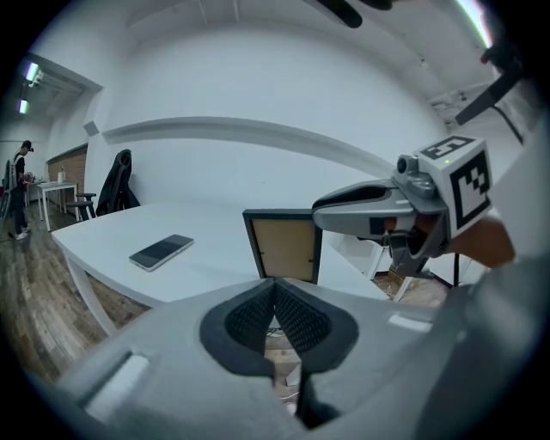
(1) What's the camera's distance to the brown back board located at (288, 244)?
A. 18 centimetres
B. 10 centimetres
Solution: A
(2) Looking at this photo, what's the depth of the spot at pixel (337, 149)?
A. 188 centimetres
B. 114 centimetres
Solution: B
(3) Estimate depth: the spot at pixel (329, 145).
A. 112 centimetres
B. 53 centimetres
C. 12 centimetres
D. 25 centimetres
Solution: A
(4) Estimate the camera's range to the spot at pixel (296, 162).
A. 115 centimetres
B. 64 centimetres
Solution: A
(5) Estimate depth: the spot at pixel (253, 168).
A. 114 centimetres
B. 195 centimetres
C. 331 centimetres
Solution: A
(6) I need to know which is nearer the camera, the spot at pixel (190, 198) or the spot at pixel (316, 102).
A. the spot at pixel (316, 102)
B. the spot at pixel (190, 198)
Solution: A
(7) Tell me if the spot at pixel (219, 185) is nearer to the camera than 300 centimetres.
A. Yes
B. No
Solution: A
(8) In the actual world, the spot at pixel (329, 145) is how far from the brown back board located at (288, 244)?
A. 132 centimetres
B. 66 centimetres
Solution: A
